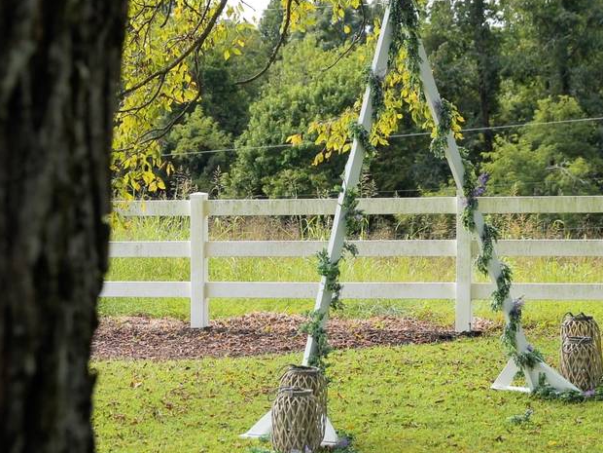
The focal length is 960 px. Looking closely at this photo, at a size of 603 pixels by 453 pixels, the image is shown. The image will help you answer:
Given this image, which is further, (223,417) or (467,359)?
(467,359)

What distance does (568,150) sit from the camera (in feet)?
76.3

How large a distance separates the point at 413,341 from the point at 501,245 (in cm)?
108

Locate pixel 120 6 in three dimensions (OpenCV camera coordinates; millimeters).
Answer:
(-243, -295, 1302)

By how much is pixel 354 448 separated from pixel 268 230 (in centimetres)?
805

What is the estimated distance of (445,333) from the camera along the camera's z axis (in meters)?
8.20

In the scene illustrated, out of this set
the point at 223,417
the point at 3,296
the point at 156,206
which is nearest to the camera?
the point at 3,296

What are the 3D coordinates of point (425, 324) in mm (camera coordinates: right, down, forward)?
(1124, 891, 8685)

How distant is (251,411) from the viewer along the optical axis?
5821mm

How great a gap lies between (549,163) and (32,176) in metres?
22.7

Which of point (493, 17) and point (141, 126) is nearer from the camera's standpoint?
point (141, 126)

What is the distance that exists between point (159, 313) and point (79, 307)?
8.41 metres

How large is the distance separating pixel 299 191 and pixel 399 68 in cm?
1710

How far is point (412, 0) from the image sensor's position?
5.27 meters

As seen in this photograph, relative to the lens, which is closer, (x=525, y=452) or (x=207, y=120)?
(x=525, y=452)

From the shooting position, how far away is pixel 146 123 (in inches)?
198

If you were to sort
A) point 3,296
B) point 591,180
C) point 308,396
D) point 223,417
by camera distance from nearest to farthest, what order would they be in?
point 3,296, point 308,396, point 223,417, point 591,180

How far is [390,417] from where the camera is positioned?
553 cm

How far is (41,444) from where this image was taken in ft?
3.88

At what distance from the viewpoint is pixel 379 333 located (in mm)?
8366

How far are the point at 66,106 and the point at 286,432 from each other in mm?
3720

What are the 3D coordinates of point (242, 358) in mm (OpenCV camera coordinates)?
(-456, 1020, 7530)

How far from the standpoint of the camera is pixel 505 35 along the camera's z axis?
26.1 metres
